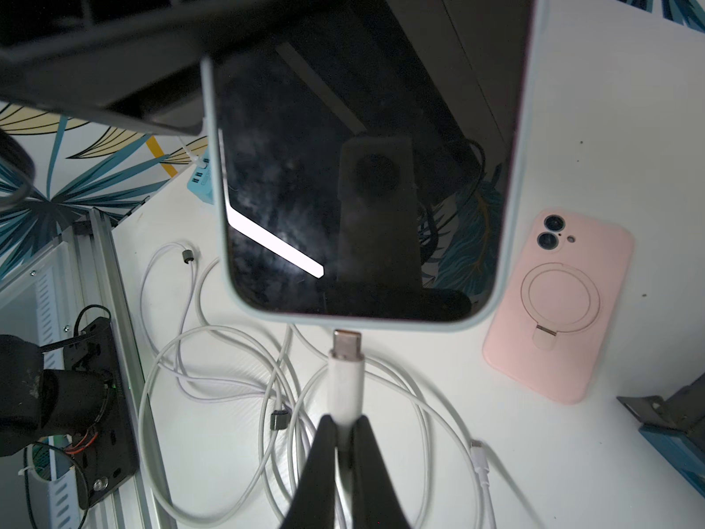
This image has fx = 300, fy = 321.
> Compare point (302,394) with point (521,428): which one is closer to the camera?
Point (521,428).
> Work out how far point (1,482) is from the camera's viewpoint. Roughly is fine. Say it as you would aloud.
Thirty-six centimetres.
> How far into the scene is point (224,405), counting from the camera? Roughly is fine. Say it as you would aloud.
Thirty-two centimetres.
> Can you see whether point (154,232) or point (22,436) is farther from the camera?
Point (154,232).
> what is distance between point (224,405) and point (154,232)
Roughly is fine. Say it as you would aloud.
Twenty-eight centimetres.
